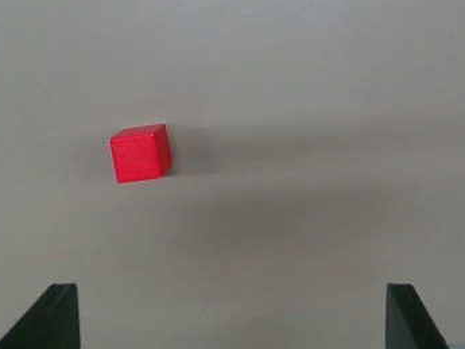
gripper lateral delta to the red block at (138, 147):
Left: 120 millimeters.
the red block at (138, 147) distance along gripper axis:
359 millimeters.
